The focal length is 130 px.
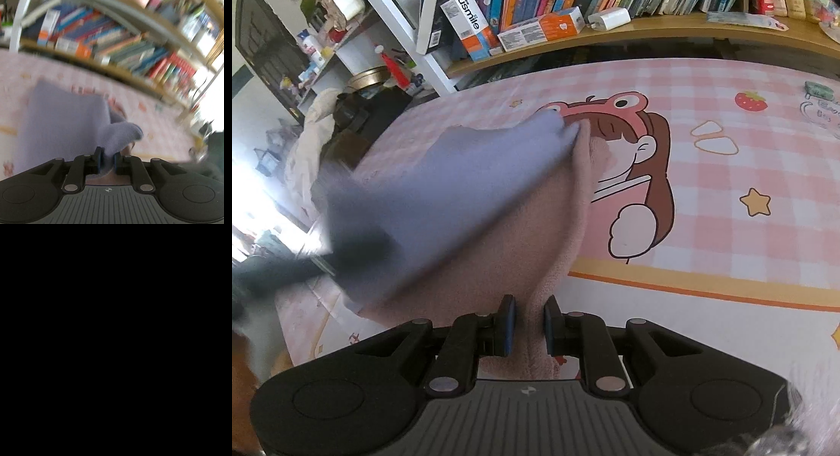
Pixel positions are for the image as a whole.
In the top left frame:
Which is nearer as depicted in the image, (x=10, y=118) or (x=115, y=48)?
(x=10, y=118)

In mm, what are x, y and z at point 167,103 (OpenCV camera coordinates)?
(311, -51, 678)

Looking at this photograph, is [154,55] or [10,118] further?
[154,55]

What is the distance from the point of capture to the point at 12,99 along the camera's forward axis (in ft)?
0.829

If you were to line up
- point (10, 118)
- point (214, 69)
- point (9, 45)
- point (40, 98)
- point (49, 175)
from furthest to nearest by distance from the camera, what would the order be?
point (214, 69)
point (9, 45)
point (40, 98)
point (10, 118)
point (49, 175)

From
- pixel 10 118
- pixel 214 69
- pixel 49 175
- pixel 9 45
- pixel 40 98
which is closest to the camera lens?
pixel 49 175

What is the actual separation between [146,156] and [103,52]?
44.1 centimetres

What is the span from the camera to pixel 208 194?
4.2 cm

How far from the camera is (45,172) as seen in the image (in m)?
0.072

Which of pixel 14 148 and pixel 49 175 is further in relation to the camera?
pixel 14 148

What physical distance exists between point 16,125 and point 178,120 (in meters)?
0.698

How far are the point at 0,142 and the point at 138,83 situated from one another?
1.906 feet

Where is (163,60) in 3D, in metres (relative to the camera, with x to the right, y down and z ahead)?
(0.256, -0.256, 0.574)

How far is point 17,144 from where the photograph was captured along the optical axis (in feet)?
0.598

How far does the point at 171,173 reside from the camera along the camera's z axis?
2.85 inches

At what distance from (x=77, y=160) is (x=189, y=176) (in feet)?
0.259

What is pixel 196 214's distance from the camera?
0.107 feet

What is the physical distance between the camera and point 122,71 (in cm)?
56.6

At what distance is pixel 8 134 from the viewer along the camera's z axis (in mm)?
186

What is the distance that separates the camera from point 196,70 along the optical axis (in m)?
0.582

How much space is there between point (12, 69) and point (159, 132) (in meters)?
0.574

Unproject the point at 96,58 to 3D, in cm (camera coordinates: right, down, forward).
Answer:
(-6.7, -23.3, 52.3)

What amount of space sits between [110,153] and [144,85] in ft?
1.799
